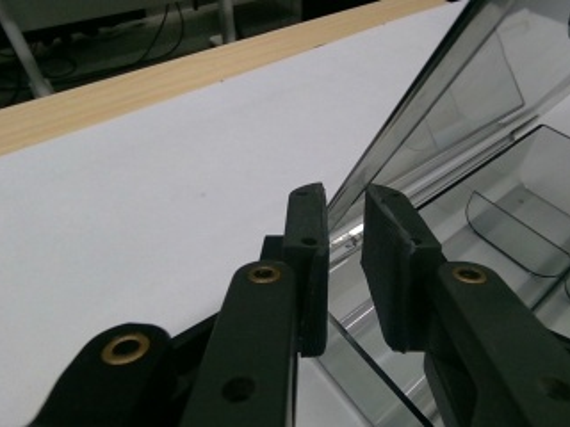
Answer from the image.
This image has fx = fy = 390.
Checking the spot at pixel column 351, row 312 against the spot at pixel column 123, row 164, the farther from the camera turns out to be the spot at pixel column 123, row 164.
The depth at the spot at pixel column 378, row 50 is 0.371 m.
The depth at the spot at pixel column 428, row 264 is 0.074 m.
Measured point to point, the spot at pixel column 428, row 264 and the spot at pixel column 494, row 225 are 0.172 m apart.
Seen from the camera, the spot at pixel column 84, row 111 lies at a depth of 0.337 m.
